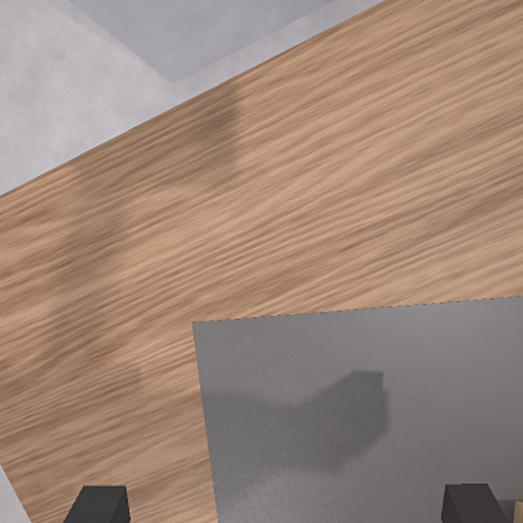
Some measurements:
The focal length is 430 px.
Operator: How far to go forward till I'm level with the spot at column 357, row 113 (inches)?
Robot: 3.1 inches
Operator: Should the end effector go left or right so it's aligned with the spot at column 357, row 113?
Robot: Right
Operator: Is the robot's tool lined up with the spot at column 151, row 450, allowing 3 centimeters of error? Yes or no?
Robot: No
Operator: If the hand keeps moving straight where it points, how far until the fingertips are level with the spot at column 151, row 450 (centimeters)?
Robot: 6.2 centimeters
